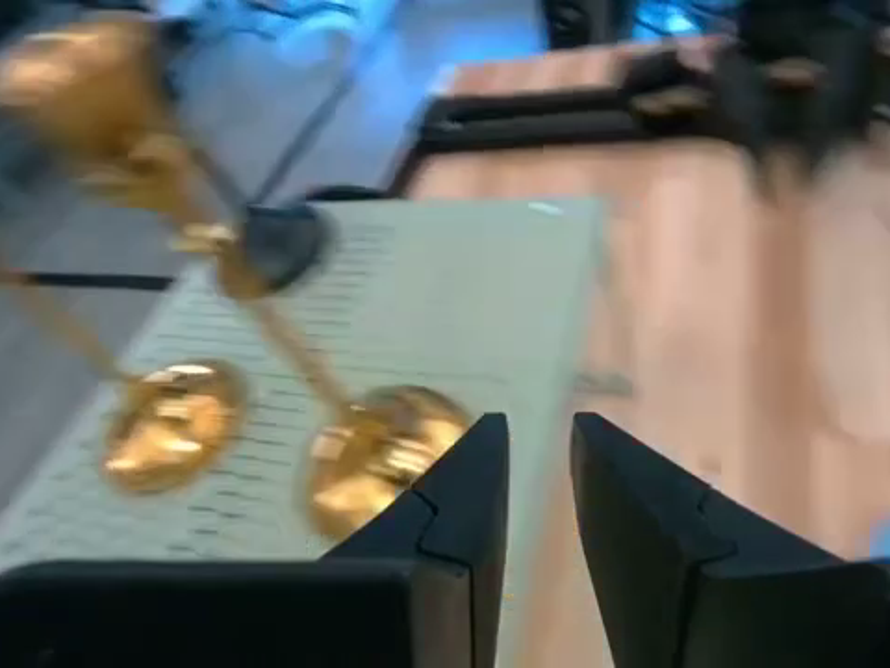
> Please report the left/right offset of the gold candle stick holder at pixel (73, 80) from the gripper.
My estimate is 8.5 cm to the left.
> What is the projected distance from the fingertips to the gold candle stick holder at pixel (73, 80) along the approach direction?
2.0 cm or so.
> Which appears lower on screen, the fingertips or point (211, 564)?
In the photo, point (211, 564) appears lower than the fingertips.
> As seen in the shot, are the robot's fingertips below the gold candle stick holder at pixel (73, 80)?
Yes.
